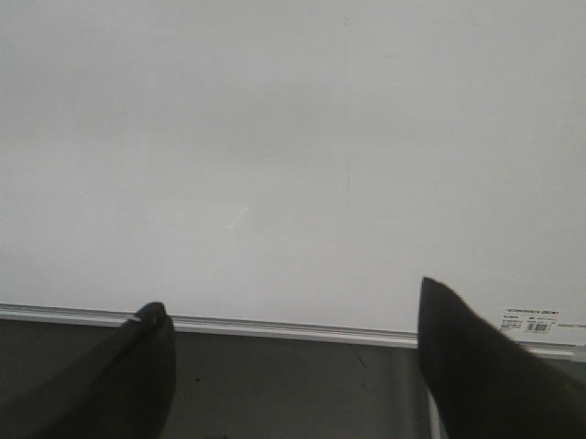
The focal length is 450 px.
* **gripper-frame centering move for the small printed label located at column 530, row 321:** 20.9cm to the right; 16.5cm down.
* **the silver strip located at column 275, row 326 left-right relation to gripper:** Left.
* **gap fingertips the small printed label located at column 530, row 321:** 36.4cm.
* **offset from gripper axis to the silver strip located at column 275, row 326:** 1.9cm to the left; 18.0cm down.
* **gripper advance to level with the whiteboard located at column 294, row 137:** 23.0cm.
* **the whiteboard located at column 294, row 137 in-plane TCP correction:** 0.2cm to the left; 0.4cm up.
